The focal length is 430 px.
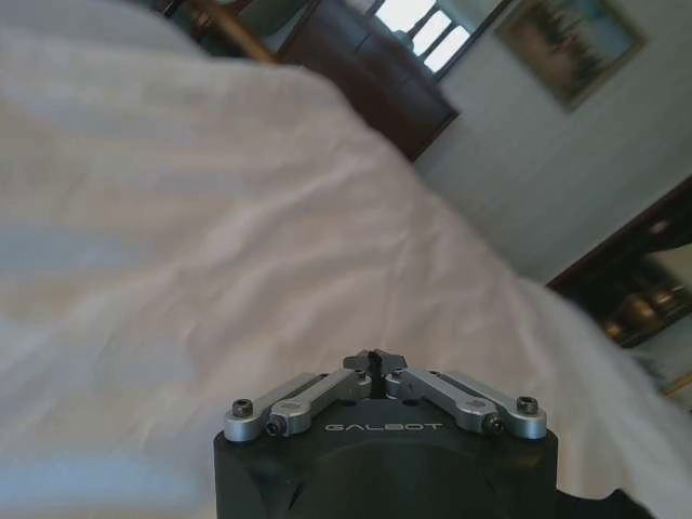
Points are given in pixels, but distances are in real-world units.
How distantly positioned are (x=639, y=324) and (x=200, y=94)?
7.736 ft

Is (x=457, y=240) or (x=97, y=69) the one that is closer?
(x=97, y=69)

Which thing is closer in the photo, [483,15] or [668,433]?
[668,433]

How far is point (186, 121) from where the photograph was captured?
1.621ft

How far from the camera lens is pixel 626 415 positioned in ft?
2.975

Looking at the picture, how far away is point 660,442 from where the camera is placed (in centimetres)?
83.1

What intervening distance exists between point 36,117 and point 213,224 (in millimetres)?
156

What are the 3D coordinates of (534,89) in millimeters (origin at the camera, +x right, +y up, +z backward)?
(1311, 1233, -2971)

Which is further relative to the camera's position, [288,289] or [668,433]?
[668,433]

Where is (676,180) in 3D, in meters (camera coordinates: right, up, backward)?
(2.376, 0.615, -3.058)

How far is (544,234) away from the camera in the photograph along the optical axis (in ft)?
10.993

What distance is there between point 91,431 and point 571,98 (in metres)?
3.459

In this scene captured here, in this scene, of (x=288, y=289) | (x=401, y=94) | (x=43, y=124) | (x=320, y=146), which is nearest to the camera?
(x=43, y=124)

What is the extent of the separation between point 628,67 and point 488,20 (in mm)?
996

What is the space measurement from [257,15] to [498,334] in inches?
98.71

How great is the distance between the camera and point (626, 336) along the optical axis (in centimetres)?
219.1

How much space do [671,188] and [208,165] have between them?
3646 millimetres

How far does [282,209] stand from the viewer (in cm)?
52.8

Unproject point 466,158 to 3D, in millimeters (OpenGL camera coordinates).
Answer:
(899, 807, -3222)

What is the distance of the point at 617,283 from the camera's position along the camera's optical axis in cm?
305.9

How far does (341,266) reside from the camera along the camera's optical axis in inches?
20.58

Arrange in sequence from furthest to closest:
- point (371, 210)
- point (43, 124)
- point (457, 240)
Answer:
point (457, 240), point (371, 210), point (43, 124)

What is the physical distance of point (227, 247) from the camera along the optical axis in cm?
39.7
